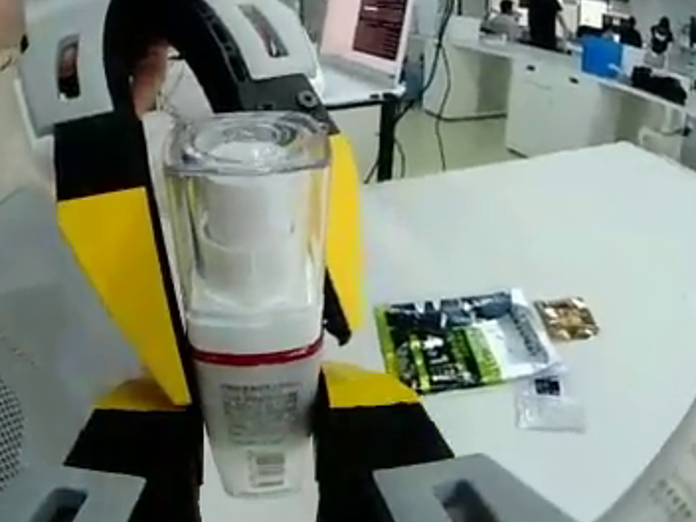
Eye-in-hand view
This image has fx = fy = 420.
Question: Does the gap between the lens and point (86, 295) exceed 60 cm?
Answer: No

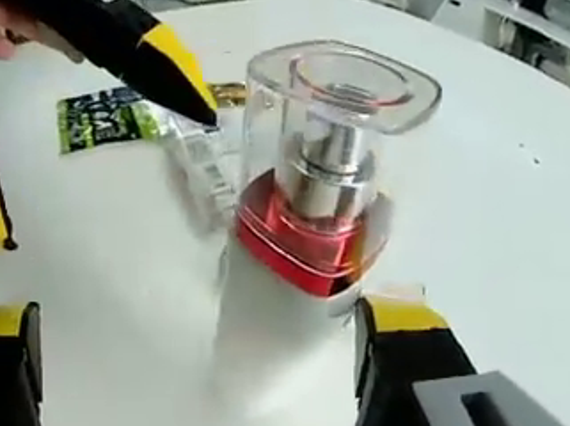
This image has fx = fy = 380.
Question: Does the gap between the lens and point (443, 155) exceed 87 cm?
Answer: No

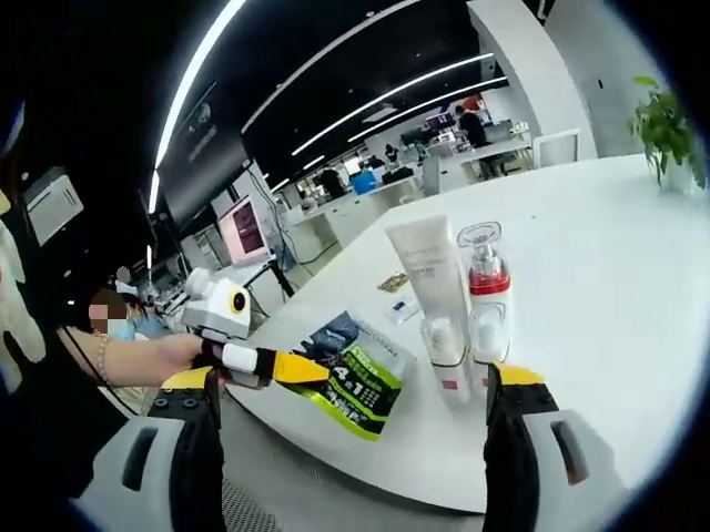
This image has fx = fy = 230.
Question: Does the gap between the lens and point (394, 294) exceed 90 cm?
Answer: No

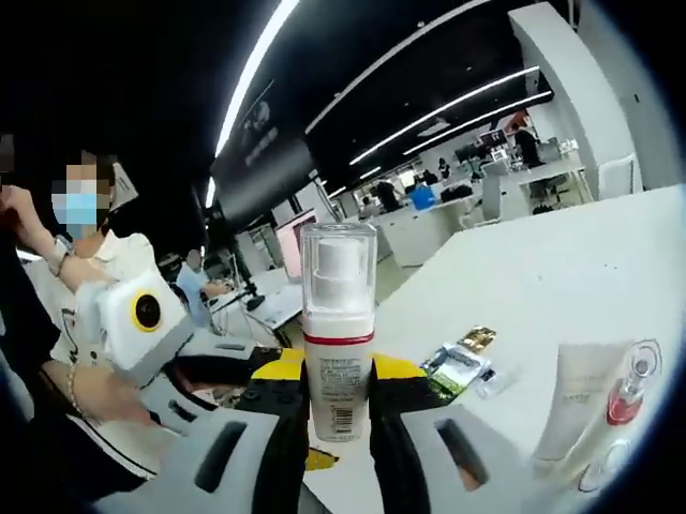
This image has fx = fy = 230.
Question: Does the gap between the lens and point (478, 141) exceed 200 cm?
Answer: Yes

